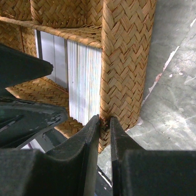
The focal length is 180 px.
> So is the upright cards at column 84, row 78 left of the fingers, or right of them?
left
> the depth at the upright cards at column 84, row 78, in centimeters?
15.2
